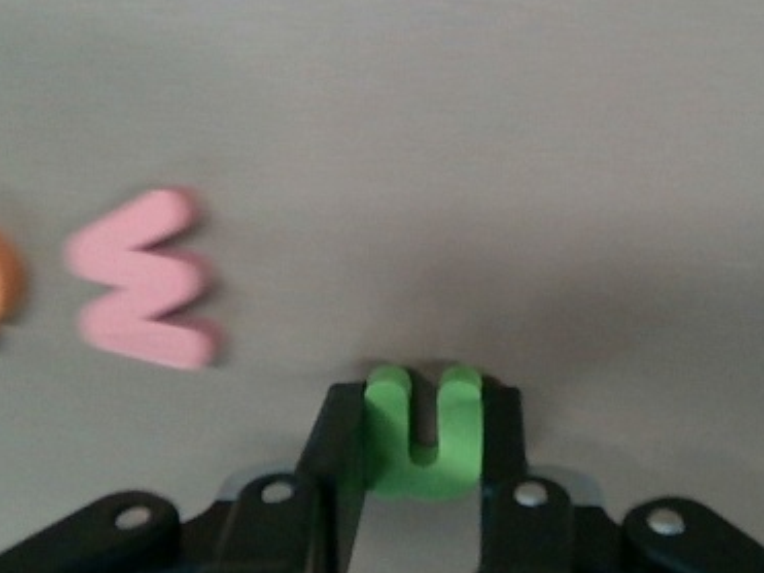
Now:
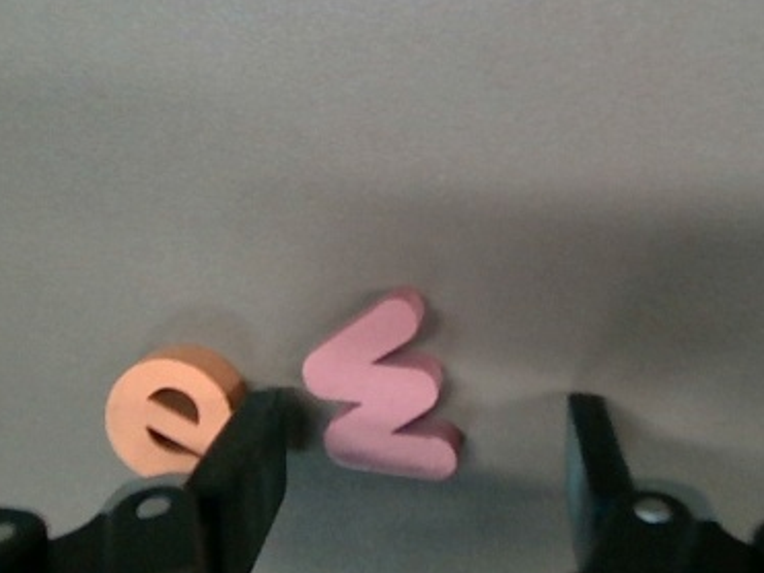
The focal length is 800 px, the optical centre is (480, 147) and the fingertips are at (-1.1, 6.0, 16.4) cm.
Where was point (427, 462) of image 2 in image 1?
[177, 351]
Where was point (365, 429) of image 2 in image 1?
[118, 312]
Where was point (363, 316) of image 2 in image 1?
[132, 205]
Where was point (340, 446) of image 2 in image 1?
[91, 325]
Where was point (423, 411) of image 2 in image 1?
[180, 302]
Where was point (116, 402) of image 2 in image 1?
out of view
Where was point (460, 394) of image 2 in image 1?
[224, 293]
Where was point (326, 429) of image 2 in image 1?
[80, 308]
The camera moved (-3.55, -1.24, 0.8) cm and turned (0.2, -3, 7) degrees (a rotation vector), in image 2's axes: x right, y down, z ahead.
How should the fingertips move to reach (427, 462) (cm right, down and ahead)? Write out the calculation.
Match in image 1: (177, 351)
Lens distortion: small
Corrected for the turn = (177, 351) rotated by (-0.2, 3, -7) degrees = (250, 383)
Disparity in x = 250 - 427 = -177 px
Pixels from centre = 250 - 480 = -230 px
Depth = (focal length * move right - pixels from centre * move ahead) / disparity = (800 * (-3.55) - (-230) * 0.8) / (-177) = (-2840 - (-184)) / (-177) = -2656 / (-177) = 15.0 cm
Right of the camera = (x - centre x) * depth / focal length = (427 - 480) * 15.0 / 800 = -1.0 cm
Down from the camera = (y - centre y) * depth / focal length = (462 - 147) * 15.0 / 800 = 5.9 cm
From the fingertips = (right, down, depth) - fingertips = (-1.0, 5.9, 15.0) - (-1.1, 6.0, 16.4) = (0.1, -0.1, -1.4) cm
Between the fingers? yes
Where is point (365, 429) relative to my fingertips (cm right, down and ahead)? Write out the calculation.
Match in image 1: (118, 312)
Lens distortion: small
Corrected for the turn = (118, 312) rotated by (-0.2, 3, -7) degrees = (189, 351)
Disparity in x = 189 - 365 = -176 px
Pixels from centre = 189 - 480 = -291 px
Depth = (focal length * move right - pixels from centre * move ahead) / disparity = (800 * (-3.55) - (-291) * 0.8) / (-176) = (-2840 - (-232.8)) / (-176) = -2607.2 / (-176) = 14.8 cm
Right of the camera = (x - centre x) * depth / focal length = (365 - 480) * 14.8 / 800 = -2.1 cm
Down from the camera = (y - centre y) * depth / focal length = (429 - 147) * 14.8 / 800 = 5.2 cm
From the fingertips = (right, down, depth) - fingertips = (-2.1, 5.2, 14.8) - (-1.1, 6.0, 16.4) = (-1.0, -0.8, -1.6) cm
Between the fingers? yes
